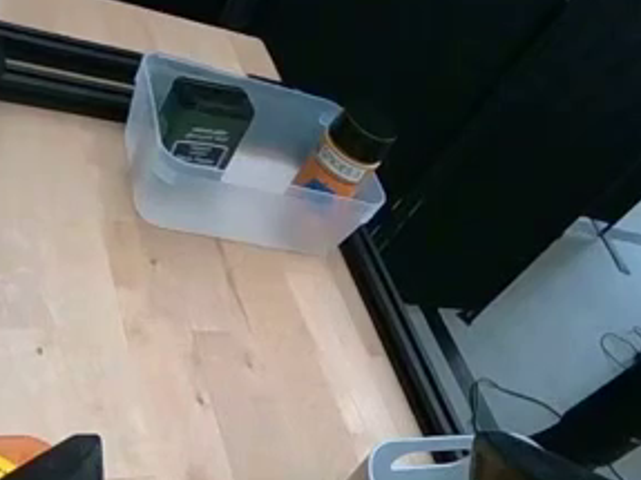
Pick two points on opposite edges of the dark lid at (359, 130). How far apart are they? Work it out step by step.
Physical size ≈ 4.3 cm
Endpoints: (340, 115), (388, 153)
Size in pixels = √((388 - 340)² + (153 - 115)²) = 61 px
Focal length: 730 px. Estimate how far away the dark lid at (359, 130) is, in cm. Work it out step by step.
Distance = focal length · physical size / size in pixels = 730 · 4.3 / 61 = 51.5 cm
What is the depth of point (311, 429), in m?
0.470
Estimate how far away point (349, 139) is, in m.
0.508
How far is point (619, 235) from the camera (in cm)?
300.7
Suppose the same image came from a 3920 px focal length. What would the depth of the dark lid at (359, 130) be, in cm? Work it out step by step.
Distance = focal length · physical size / size in pixels = 3920 · 4.3 / 61 = 276.3 cm
